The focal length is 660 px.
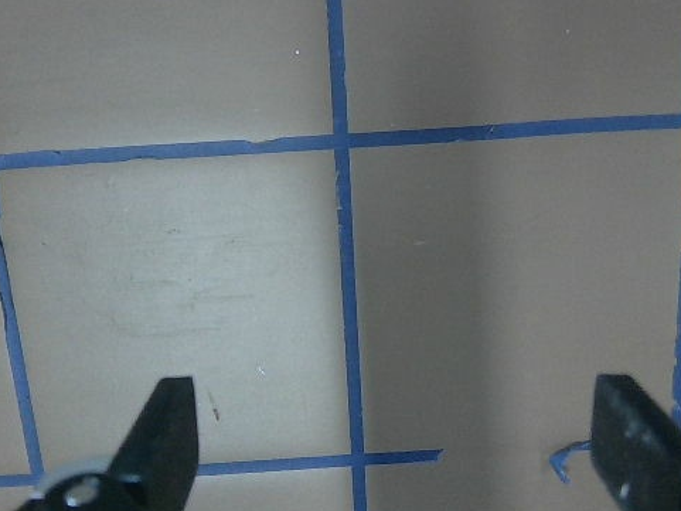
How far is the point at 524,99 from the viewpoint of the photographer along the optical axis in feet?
1.425

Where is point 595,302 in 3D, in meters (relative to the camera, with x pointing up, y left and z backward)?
(-0.033, -0.182, -0.472)

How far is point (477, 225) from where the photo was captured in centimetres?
45.6

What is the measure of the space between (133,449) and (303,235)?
13.63 inches

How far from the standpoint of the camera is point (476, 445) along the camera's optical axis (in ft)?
1.643

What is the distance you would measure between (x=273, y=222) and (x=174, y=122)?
93 mm

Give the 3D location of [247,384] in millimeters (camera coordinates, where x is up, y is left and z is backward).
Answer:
(-94, 68, -486)

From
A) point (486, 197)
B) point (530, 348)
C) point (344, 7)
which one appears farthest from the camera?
point (530, 348)

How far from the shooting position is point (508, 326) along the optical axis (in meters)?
0.476

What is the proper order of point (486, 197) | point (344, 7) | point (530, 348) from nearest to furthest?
point (344, 7) < point (486, 197) < point (530, 348)

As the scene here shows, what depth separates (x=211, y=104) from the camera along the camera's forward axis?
433mm

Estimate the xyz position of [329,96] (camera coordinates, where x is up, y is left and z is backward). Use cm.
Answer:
(10.4, 0.7, -43.2)

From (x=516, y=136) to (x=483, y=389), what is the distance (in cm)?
18.5

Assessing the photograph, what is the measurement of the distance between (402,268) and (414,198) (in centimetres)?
5.0

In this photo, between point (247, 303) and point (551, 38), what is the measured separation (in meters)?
0.271

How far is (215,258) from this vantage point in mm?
461

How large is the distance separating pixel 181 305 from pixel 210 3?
8.04 inches

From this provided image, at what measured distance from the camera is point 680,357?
48.4 centimetres

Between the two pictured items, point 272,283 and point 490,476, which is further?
point 490,476

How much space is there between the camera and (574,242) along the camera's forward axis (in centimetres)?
46.0

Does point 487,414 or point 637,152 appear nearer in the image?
point 637,152

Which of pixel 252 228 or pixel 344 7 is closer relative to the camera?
pixel 344 7

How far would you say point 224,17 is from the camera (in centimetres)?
41.8
